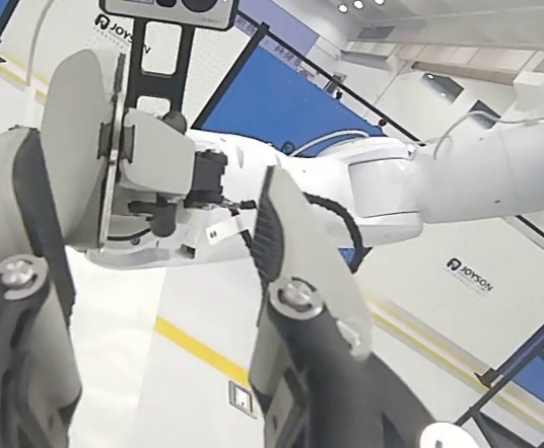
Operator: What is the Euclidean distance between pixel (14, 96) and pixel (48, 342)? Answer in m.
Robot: 3.07 m
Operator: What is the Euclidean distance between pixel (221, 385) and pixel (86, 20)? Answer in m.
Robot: 2.25 m
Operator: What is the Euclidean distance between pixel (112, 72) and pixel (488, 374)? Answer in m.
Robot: 4.54 m
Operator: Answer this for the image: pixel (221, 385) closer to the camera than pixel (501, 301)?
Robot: yes
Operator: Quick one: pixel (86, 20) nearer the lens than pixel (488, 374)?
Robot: yes
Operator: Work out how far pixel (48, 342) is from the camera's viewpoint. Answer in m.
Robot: 0.08 m
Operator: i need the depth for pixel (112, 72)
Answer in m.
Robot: 0.13 m
